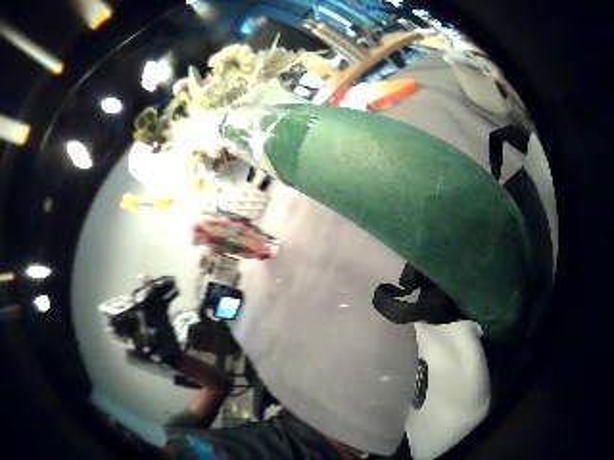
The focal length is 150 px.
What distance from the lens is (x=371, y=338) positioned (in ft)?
0.398

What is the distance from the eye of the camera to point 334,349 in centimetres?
15.0

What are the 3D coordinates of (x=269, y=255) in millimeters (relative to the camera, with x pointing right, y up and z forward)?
(-76, -44, 409)

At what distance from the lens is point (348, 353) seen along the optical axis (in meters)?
0.133

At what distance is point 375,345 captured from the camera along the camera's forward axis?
0.374ft

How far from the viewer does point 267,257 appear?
16.07 inches

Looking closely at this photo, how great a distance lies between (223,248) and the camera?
33.5 centimetres

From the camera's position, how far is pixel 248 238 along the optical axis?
36.9 centimetres

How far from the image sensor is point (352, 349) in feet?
0.432

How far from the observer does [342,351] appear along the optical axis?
140 millimetres
